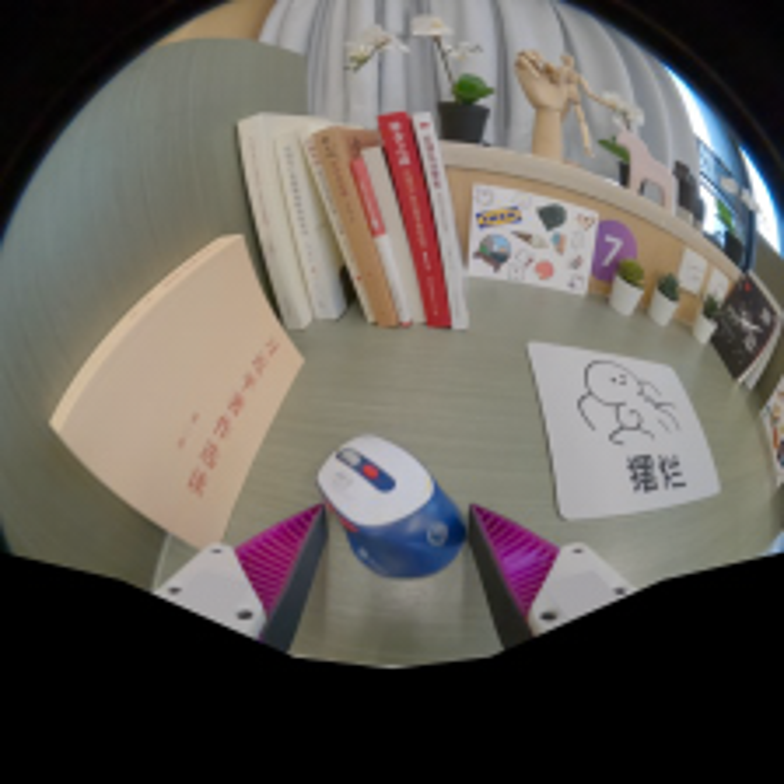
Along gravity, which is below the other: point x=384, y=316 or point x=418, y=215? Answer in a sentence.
Point x=384, y=316 is lower.
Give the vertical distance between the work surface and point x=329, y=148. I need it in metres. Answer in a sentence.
Its height is 0.207 m.
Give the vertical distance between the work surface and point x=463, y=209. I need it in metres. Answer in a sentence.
It's 0.105 m up.
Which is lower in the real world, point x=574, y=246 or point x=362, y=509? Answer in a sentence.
Point x=362, y=509 is lower.
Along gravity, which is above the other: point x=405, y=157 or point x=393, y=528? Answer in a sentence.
Point x=405, y=157 is higher.
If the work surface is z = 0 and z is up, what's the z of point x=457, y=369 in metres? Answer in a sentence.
Its height is 0.000 m.
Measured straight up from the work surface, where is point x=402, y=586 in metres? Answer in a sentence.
Its height is 0.000 m.
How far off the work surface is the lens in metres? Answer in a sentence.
It's 0.205 m up.
